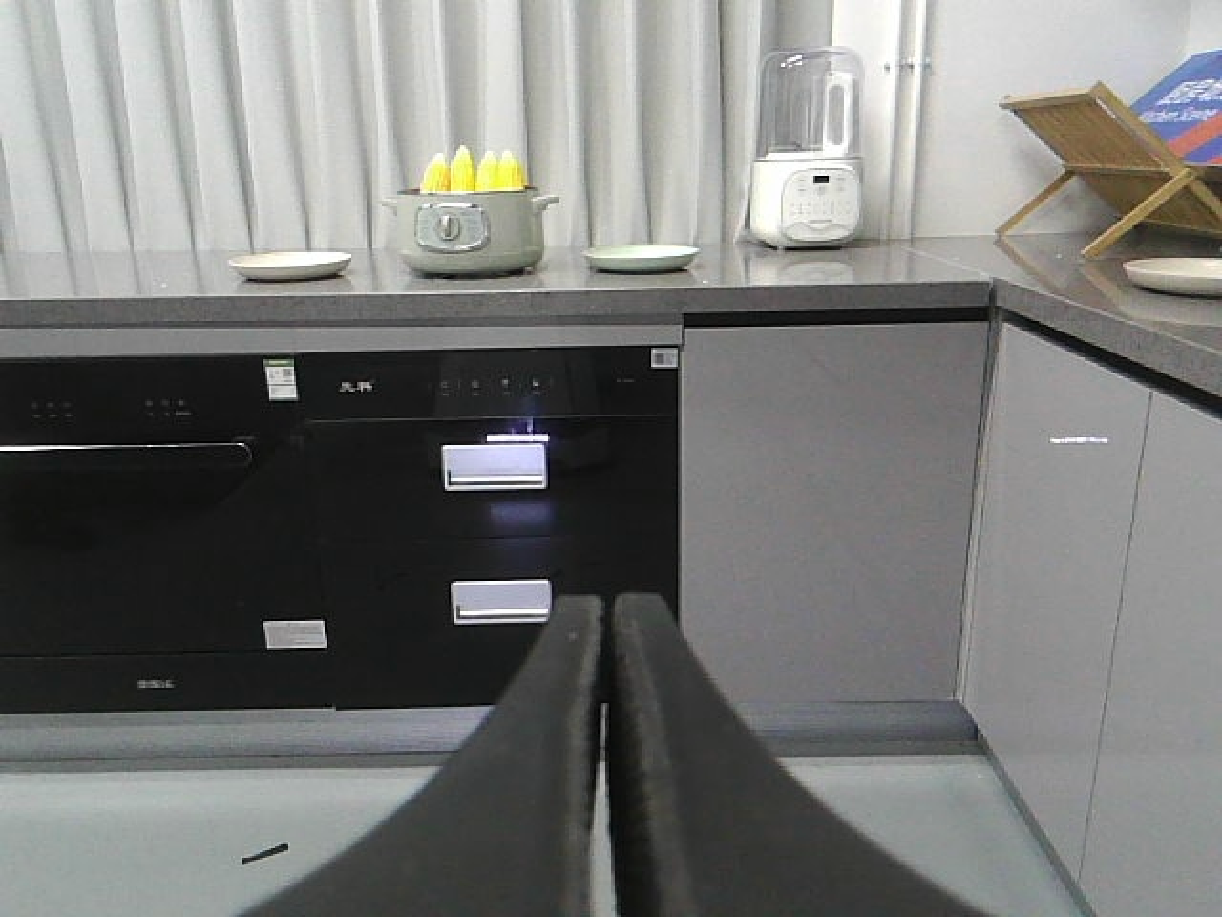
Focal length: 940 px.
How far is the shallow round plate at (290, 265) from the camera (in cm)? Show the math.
Real size ≈ 17.8 cm
Edge pixels: (234, 268), (348, 263)
Size in pixels = sqrt((348 - 234)^2 + (268 - 263)^2) = 114 px
Distance from the camera = focal length * real size / size in pixels = 940 * 17.8 / 114 = 146.8 cm
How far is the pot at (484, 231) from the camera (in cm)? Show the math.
Real size ≈ 22.8 cm
Edge pixels: (400, 233), (541, 230)
Size in pixels = sqrt((541 - 400)^2 + (233 - 230)^2) = 141 px
Distance from the camera = focal length * real size / size in pixels = 940 * 22.8 / 141 = 152.0 cm
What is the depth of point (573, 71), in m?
1.871
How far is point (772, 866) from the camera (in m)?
0.063
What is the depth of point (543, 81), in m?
1.918
